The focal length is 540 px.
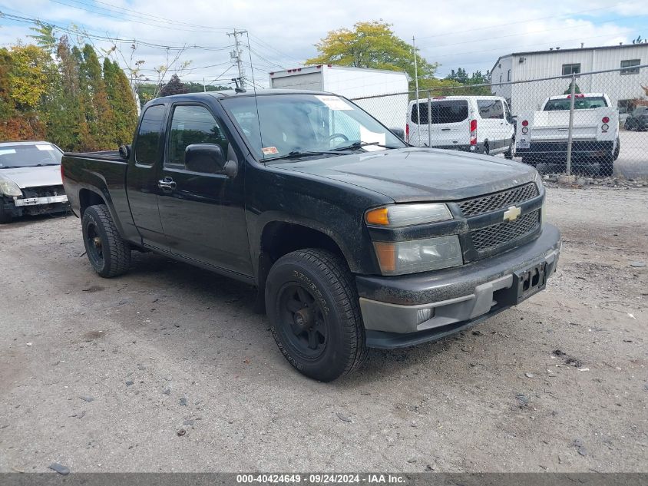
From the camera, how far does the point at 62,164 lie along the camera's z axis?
675cm

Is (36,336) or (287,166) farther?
(36,336)

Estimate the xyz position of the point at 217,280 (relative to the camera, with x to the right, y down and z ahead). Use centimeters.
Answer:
(-114, 40, 580)

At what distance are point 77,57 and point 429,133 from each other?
15.7 metres

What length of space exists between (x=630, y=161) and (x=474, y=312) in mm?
14071

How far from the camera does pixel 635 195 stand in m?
9.00

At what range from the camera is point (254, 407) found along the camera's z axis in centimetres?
321

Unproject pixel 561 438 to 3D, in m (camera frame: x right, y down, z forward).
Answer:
(1.22, 1.00, 2.76)

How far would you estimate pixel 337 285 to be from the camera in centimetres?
314

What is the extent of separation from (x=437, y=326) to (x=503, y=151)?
44.1ft

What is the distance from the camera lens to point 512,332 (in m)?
4.02

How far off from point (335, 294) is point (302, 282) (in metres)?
0.28

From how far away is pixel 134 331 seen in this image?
4505 mm

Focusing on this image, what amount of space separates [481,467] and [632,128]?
29045 millimetres

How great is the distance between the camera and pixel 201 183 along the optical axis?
13.7ft

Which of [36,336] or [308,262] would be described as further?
[36,336]

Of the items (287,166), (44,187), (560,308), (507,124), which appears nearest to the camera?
(287,166)

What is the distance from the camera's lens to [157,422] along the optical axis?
10.1 ft

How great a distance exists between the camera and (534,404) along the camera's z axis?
309 cm

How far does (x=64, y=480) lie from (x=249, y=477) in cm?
91

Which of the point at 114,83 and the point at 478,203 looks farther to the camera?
the point at 114,83

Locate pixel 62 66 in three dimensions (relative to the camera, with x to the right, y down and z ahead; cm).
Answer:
(-1012, -684, 2088)

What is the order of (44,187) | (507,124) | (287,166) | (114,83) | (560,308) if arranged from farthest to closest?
(114,83) → (507,124) → (44,187) → (560,308) → (287,166)
